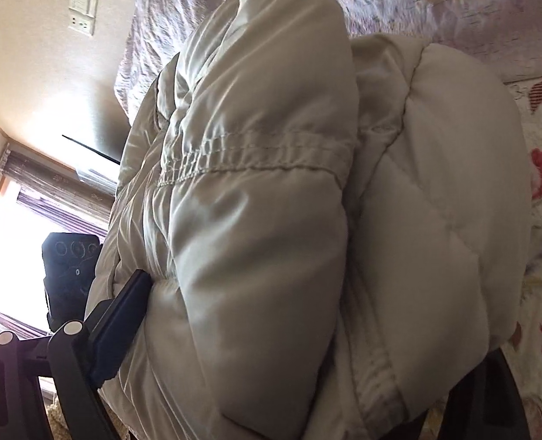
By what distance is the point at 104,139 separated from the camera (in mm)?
1201

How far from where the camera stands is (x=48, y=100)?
0.893 m

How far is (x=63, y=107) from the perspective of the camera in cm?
94.3

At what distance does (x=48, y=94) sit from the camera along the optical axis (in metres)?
0.837

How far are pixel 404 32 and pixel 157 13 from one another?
0.289 meters

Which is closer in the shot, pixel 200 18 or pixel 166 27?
pixel 200 18

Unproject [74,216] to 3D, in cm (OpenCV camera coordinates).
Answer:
(-196.7, -0.4, 218.5)

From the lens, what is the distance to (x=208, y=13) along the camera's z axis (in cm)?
21.4

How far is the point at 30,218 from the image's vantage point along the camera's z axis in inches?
75.13

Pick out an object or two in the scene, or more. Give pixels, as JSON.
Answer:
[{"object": "bright window", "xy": [19, 247]}]

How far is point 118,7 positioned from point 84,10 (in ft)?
0.395

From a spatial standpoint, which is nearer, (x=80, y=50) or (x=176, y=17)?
(x=176, y=17)

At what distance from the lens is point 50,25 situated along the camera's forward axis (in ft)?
1.326

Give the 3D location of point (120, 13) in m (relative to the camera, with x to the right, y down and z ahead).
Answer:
(-0.317, -0.445, 0.384)

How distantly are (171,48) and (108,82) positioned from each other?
1.970 ft

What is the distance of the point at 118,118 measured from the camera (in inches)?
36.45

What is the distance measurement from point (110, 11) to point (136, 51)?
21.8 centimetres

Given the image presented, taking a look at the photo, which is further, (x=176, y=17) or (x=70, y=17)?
(x=70, y=17)
